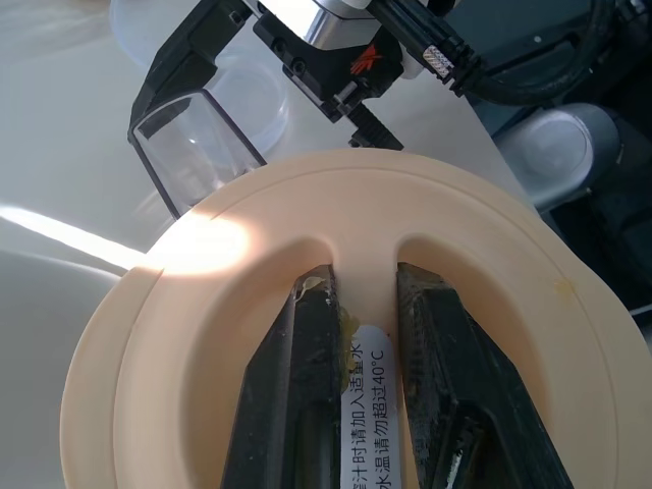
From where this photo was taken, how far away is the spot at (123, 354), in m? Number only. 0.090
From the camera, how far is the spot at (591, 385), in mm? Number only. 89
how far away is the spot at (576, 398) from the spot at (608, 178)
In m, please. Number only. 0.362
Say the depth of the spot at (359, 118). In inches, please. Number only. 7.0
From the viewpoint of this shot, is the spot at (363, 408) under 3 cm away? no
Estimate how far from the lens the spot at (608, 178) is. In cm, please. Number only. 36.8
